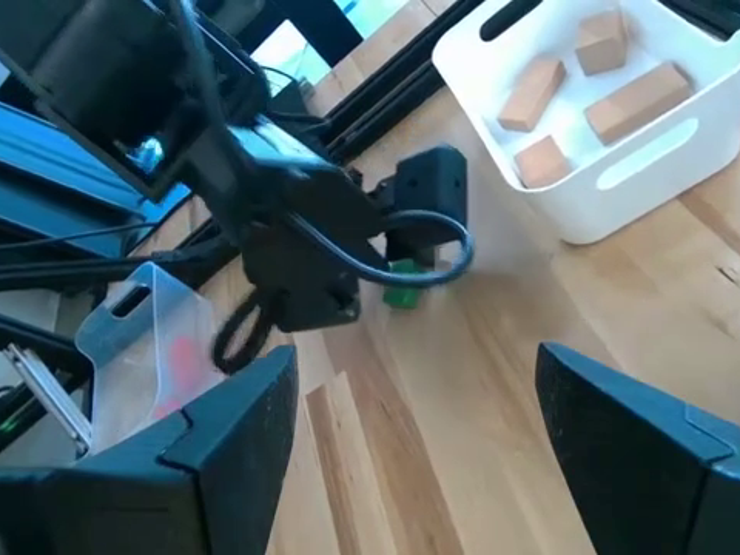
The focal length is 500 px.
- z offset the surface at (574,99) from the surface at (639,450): 32.2 centimetres
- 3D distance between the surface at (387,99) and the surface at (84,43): 34.6 centimetres
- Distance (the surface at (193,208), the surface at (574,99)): 52.2 centimetres
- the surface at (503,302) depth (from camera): 35.6 centimetres
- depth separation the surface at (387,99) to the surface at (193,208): 19.1 centimetres
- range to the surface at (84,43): 21.5 centimetres
